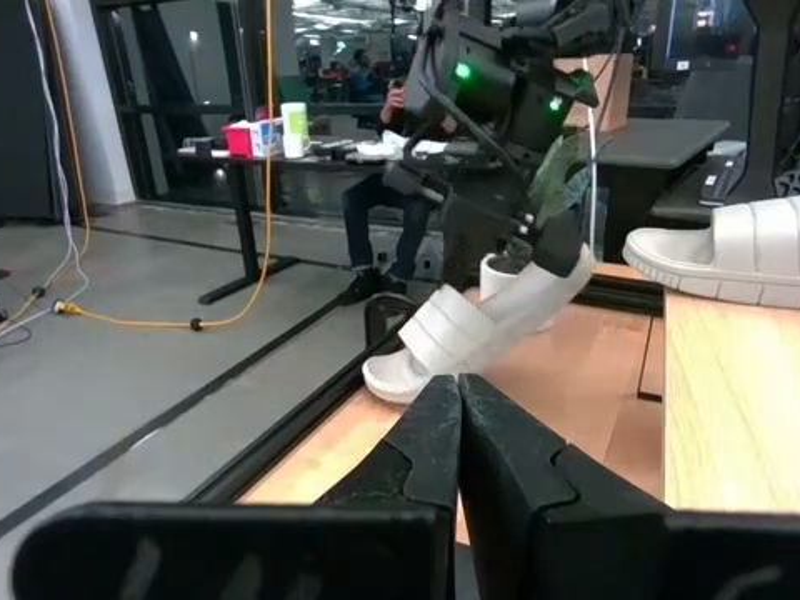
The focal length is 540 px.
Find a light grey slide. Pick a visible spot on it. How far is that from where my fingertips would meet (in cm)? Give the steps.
Where the fingertips would meet: pixel (458, 399), depth: about 11.0 cm
Light grey slide: pixel (775, 255), depth: about 35.5 cm
Ahead = object depth - fingertip depth = 35.5 - 11.0 = 24.5 cm
Right of the fingertips: about 23.4 cm
Down from the fingertips: about -5.2 cm
Total distance = sqrt(ahead^2 + right^2 + down^2) = sqrt(24.5^2 + 23.4^2 + (-5.2)^2) = 34.3 cm
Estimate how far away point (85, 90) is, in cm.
456.0
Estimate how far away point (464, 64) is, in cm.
39.1
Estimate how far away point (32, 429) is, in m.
2.03
